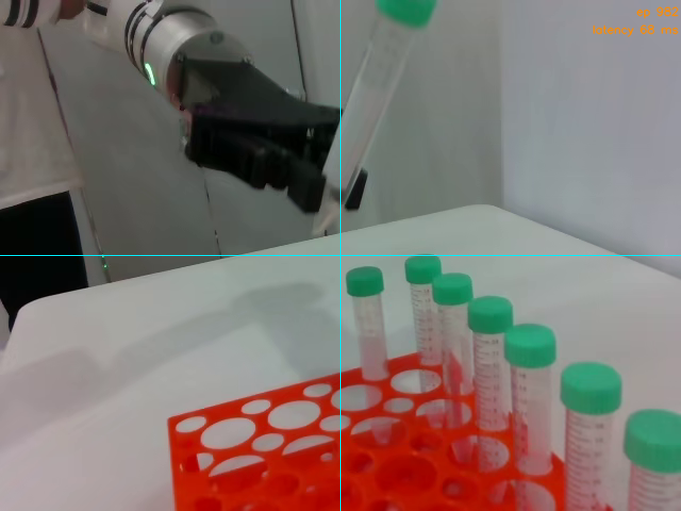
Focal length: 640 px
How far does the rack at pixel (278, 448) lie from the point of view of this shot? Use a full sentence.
The distance from the camera to the rack at pixel (278, 448) comes out to 33.2 cm.

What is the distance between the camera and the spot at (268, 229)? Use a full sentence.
The camera sees the spot at (268, 229) at a depth of 227.4 cm.

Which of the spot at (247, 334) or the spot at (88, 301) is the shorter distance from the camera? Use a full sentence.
Between the spot at (247, 334) and the spot at (88, 301), the lens is nearest to the spot at (247, 334).

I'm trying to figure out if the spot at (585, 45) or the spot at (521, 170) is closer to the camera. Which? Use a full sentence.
Looking at the spot at (585, 45) and the spot at (521, 170), the camera sits closer to the spot at (585, 45).

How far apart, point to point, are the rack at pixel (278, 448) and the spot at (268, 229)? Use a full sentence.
The Euclidean distance from the rack at pixel (278, 448) to the spot at (268, 229) measures 196.7 cm.

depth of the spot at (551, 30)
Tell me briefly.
The spot at (551, 30) is at a depth of 73.2 cm.

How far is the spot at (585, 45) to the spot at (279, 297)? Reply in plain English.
Straight-line distance, the spot at (585, 45) to the spot at (279, 297): 41.7 cm.

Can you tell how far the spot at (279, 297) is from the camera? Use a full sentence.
The spot at (279, 297) appears at a camera distance of 67.1 cm.

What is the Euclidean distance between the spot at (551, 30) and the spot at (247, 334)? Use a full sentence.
The distance from the spot at (551, 30) to the spot at (247, 334) is 47.9 cm.

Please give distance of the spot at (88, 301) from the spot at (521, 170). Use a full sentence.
Measured in 3D, the distance from the spot at (88, 301) to the spot at (521, 170) is 55.0 cm.

